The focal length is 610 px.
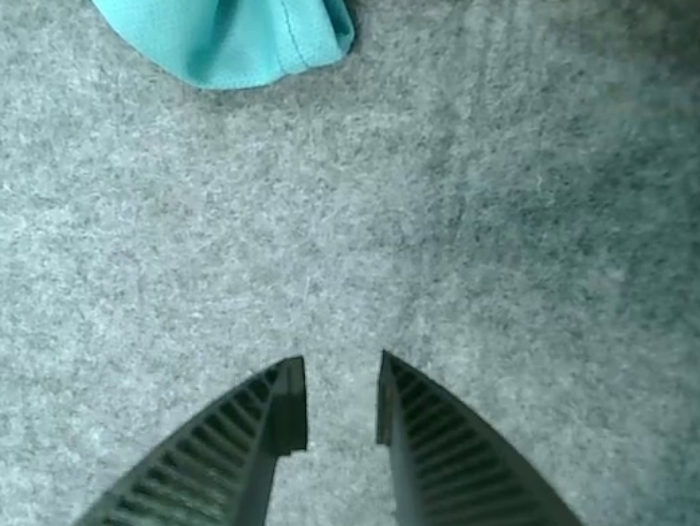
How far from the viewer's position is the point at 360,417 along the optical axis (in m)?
0.181

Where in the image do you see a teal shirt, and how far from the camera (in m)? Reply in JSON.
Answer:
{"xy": [221, 16], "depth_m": 0.161}

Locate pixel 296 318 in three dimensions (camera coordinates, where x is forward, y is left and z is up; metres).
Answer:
(0.180, 0.016, -0.016)

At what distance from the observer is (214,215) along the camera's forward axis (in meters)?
0.180

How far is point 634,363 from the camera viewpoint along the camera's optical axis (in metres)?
0.162

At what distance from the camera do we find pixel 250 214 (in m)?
0.178

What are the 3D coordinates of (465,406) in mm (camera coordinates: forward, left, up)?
(112, -21, -27)

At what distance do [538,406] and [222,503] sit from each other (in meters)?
0.107

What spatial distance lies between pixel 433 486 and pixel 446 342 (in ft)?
0.272

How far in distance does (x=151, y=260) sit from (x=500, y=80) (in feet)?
0.374

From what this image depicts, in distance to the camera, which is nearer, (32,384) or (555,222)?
(555,222)

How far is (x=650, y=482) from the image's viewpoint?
0.165 metres

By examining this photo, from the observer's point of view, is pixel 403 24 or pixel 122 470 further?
pixel 122 470

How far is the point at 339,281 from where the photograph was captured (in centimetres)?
17.6

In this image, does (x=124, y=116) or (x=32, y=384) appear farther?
(x=32, y=384)

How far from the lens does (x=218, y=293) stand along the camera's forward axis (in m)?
0.184

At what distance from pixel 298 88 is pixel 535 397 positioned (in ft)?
0.354

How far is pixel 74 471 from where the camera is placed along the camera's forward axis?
0.677ft
